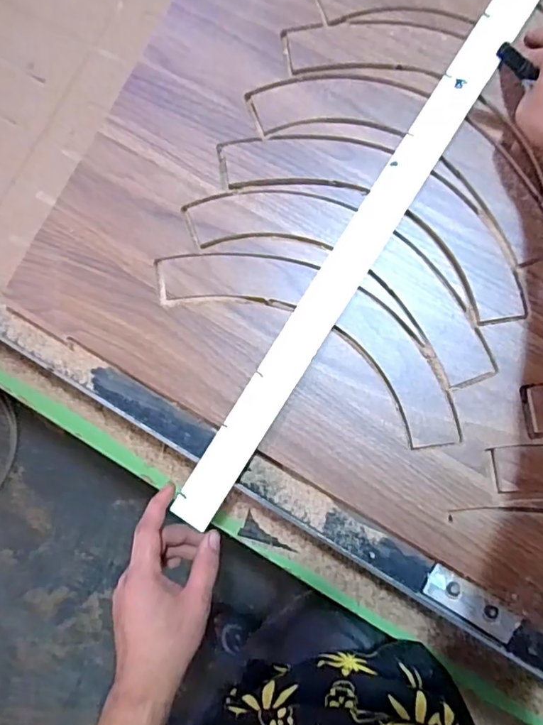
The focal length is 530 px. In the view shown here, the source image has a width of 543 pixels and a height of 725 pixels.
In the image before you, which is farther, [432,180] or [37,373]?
[37,373]

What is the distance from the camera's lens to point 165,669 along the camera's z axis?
1.484 ft

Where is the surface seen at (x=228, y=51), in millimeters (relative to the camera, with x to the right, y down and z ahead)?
(-46, -339, 584)

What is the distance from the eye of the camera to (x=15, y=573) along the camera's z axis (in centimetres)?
152.8

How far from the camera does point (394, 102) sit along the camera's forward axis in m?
0.548

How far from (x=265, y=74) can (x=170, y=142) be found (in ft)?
0.413

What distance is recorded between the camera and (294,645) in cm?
60.5

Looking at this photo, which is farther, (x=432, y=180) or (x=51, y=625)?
(x=51, y=625)

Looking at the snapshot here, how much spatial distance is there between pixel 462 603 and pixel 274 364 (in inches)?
11.99

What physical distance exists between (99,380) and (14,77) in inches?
15.10

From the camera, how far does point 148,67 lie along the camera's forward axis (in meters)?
0.599

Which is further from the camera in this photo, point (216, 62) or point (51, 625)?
point (51, 625)

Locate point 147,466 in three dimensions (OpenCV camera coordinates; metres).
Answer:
(-0.163, 0.136, 0.703)

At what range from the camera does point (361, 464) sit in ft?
1.740

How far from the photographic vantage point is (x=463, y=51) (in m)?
0.544

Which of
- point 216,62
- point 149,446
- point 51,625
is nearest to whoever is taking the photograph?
point 216,62

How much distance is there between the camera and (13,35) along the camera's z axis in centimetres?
64.5

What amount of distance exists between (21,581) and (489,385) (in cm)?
148.9

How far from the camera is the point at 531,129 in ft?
1.502

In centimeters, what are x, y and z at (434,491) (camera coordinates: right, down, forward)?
(15.9, 12.6, 51.6)

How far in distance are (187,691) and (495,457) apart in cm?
114.1

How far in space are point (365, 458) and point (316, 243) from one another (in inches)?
8.84

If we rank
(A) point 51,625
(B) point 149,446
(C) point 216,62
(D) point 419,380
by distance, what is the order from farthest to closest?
(A) point 51,625
(B) point 149,446
(C) point 216,62
(D) point 419,380
